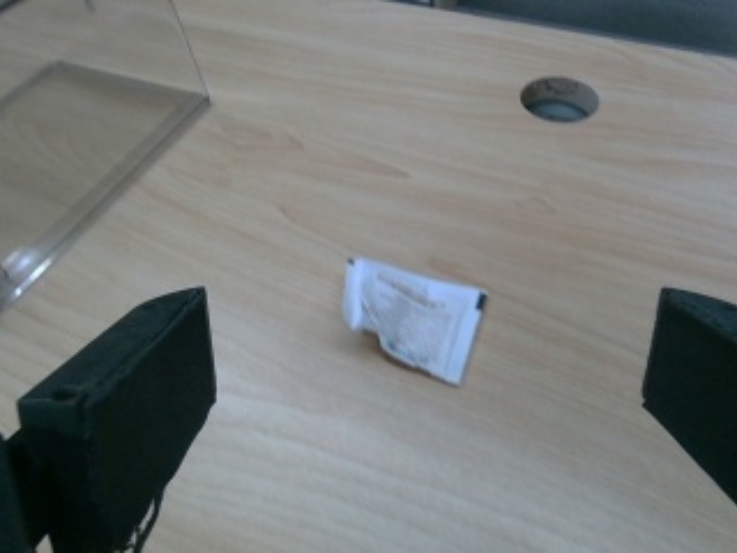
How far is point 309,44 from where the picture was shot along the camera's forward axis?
1.260ft

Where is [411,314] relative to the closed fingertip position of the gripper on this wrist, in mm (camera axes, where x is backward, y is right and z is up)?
(-118, 7, -11)

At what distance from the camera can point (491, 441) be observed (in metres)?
0.198

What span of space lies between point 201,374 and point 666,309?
81 mm

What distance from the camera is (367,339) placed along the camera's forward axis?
0.754ft

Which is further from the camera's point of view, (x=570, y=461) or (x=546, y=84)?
(x=546, y=84)

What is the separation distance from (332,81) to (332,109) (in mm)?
31

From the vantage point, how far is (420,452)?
0.649ft

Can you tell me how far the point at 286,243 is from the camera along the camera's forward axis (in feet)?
0.881

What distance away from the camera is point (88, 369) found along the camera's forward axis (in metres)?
0.066

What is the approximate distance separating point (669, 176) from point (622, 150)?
3.0cm

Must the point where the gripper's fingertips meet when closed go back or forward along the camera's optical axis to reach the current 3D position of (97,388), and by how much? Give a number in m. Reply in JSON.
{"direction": "back", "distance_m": 0.050}

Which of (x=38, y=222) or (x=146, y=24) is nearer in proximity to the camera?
(x=38, y=222)

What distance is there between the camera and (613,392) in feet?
0.669

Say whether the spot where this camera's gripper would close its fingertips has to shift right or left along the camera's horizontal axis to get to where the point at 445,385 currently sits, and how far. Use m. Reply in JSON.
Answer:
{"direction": "right", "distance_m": 0.020}

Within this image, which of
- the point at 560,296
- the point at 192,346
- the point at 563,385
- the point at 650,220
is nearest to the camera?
the point at 192,346

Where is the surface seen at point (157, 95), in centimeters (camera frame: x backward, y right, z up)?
(-35.8, -14.9, 12.8)

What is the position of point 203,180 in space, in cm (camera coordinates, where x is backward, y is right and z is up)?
(-30.4, -9.9, 5.7)

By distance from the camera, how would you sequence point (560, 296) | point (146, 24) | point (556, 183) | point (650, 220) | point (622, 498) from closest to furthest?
point (622, 498) → point (560, 296) → point (650, 220) → point (556, 183) → point (146, 24)

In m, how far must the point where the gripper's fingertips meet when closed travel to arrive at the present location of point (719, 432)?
0.058

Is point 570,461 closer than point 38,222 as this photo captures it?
Yes

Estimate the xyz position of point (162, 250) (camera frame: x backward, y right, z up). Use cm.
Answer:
(-27.4, -11.1, 1.4)

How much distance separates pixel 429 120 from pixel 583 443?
212 mm

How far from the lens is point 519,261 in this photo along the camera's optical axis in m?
0.248

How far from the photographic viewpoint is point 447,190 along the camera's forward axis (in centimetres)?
28.0

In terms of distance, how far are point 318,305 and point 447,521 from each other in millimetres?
111

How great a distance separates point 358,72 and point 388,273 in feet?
0.613
